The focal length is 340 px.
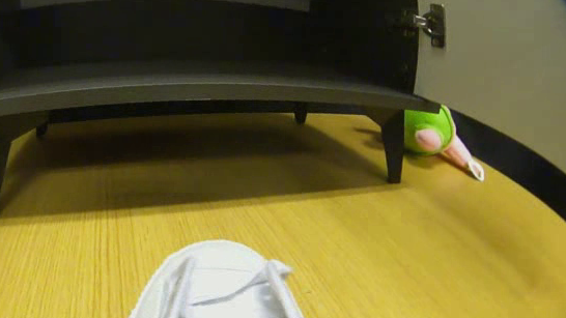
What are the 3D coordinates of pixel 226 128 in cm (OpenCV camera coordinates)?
(-8.9, -5.5, 53.0)

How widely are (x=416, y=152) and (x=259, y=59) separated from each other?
1.033ft

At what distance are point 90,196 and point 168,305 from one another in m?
0.201

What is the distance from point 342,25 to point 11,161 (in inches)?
20.60

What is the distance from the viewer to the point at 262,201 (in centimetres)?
33.3

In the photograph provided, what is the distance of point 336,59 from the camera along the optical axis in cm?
50.2

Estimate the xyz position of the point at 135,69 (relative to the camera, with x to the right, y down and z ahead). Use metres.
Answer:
(-0.156, -0.119, 0.335)

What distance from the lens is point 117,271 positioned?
0.200 m

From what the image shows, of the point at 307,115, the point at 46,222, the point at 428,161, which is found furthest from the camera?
the point at 307,115

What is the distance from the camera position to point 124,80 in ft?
0.874

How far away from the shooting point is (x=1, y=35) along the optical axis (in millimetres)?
258

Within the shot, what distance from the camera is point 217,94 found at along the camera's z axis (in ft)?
0.925

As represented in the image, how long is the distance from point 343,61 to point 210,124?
0.811ft

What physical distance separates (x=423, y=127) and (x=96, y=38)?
1.703ft

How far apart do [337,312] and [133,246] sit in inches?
6.57

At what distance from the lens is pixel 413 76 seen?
0.371 metres

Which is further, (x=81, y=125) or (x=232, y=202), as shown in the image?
(x=81, y=125)

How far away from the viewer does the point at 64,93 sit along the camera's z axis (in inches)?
8.61

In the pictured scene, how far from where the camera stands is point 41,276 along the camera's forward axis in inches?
6.81

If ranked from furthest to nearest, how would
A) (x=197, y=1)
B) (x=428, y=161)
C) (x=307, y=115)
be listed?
(x=307, y=115)
(x=428, y=161)
(x=197, y=1)

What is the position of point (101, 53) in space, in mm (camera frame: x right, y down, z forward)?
(-256, -194, 427)

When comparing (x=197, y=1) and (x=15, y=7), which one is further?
(x=197, y=1)

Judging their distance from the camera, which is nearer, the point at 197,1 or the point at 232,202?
the point at 232,202
